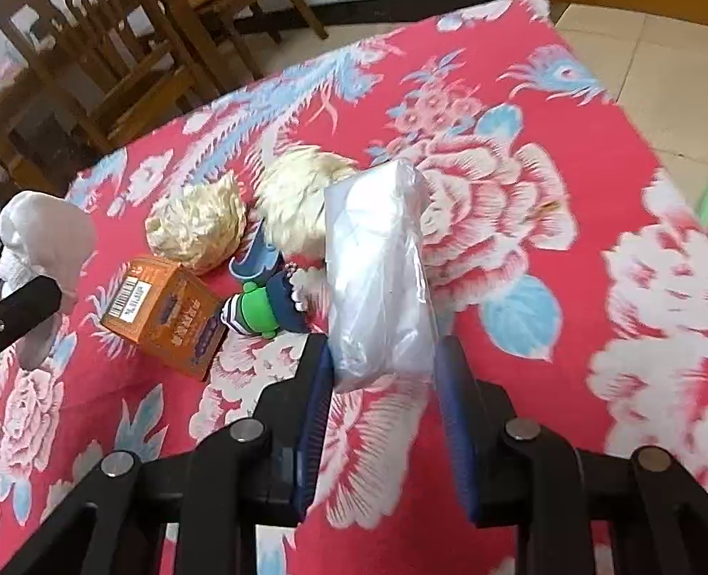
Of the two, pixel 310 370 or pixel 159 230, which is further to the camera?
pixel 159 230

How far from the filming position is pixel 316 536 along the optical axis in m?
0.157

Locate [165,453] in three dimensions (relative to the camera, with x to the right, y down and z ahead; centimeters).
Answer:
(-10.0, 9.0, 20.6)

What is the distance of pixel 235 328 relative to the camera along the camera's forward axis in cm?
21.5

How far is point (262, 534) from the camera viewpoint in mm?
165

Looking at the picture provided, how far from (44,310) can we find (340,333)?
146 mm

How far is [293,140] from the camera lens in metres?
0.311

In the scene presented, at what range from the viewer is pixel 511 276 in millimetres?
183

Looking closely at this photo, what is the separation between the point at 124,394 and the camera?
241 millimetres

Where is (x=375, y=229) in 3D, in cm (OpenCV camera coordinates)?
(0.6, -1.7, 13.1)

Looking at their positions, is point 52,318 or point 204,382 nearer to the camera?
point 52,318

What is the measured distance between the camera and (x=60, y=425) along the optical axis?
25.3 cm

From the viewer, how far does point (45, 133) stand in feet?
5.149

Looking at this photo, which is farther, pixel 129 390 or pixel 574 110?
pixel 129 390

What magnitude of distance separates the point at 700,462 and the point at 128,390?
0.291 meters

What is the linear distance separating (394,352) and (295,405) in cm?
4.1

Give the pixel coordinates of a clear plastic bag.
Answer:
(381, 276)

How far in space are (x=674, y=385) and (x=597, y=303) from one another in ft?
0.158
